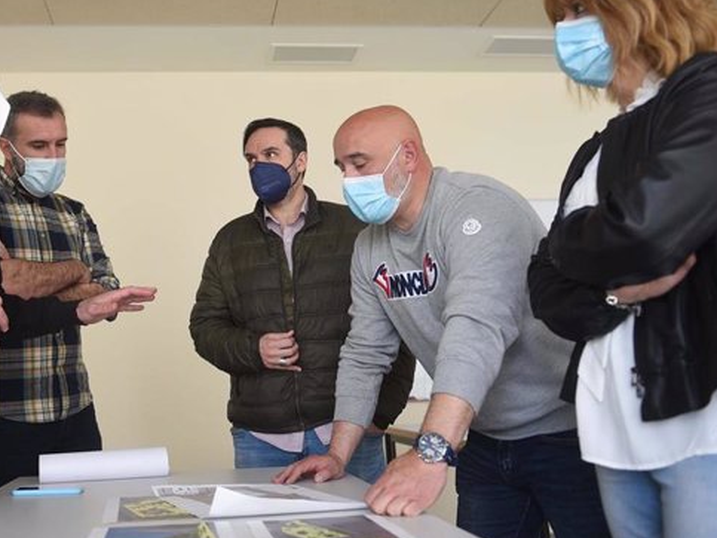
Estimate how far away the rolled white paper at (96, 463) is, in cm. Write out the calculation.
Endpoints: (39, 469), (169, 461)
Actual span ≈ 27.1 cm
Span in pixels = √((169 - 39)² + (469 - 461)²) = 130 px
Focal length ≈ 850 px
Distance from the camera = focal length · actual span / span in pixels = 850 · 27.1 / 130 = 177.2 cm
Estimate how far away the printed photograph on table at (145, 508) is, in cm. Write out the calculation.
Endpoints: (103, 519), (200, 515)
Actual span ≈ 15.1 cm
Span in pixels = √((200 - 103)² + (519 - 515)²) = 97 px
Distance from the camera = focal length · actual span / span in pixels = 850 · 15.1 / 97 = 132.3 cm
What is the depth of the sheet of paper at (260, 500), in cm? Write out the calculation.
Endpoints: (167, 500), (363, 502)
Actual span ≈ 29.4 cm
Span in pixels = √((363 - 167)² + (502 - 500)²) = 196 px
Distance from the camera = focal length · actual span / span in pixels = 850 · 29.4 / 196 = 127.5 cm
